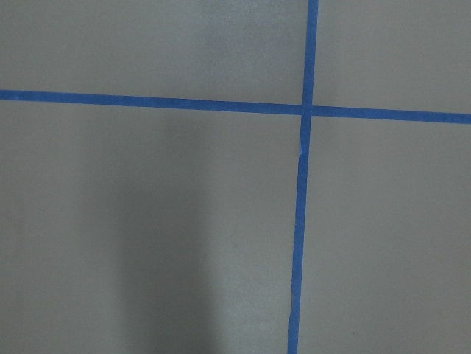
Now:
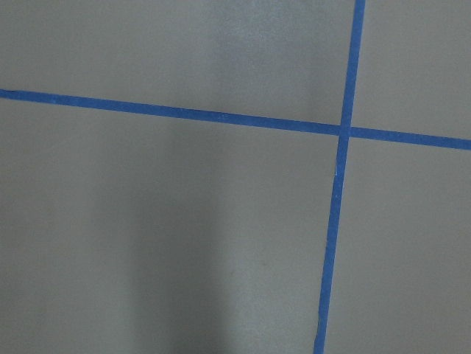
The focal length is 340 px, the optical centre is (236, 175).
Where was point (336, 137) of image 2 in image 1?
[299, 117]
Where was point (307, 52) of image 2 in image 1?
[265, 34]
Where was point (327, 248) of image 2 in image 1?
[296, 226]
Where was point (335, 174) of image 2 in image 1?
[300, 153]
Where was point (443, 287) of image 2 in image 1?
[411, 257]
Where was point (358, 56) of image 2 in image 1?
[315, 35]
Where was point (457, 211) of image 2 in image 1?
[420, 182]
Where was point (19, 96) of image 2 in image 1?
out of view
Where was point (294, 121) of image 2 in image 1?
[256, 103]
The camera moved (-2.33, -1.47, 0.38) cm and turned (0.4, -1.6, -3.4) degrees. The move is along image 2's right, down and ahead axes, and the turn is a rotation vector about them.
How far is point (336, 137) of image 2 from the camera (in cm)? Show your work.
In image 1: (299, 117)
Lens distortion: small
Corrected for the turn = (299, 117) rotated by (-0.4, 1.6, 3.4) degrees = (312, 123)
Disparity in x = 312 − 336 = -24 px
Pixels from centre = 312 − 236 = 76 px
Depth = (focal length × move right − pixels from centre × move ahead) / disparity = (340 × (-2.33) − 76 × 0.38) / (-24) = (-792.2 − 28.88) / (-24) = -821.08 / (-24) = 34.2 cm
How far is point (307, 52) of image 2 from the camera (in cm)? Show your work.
In image 1: (265, 34)
Lens distortion: small
Corrected for the turn = (265, 34) rotated by (-0.4, 1.6, 3.4) degrees = (283, 39)
Disparity in x = 283 − 307 = -24 px
Pixels from centre = 283 − 236 = 47 px
Depth = (focal length × move right − pixels from centre × move ahead) / disparity = (340 × (-2.33) − 47 × 0.38) / (-24) = (-792.2 − 17.86) / (-24) = -810.06 / (-24) = 33.8 cm
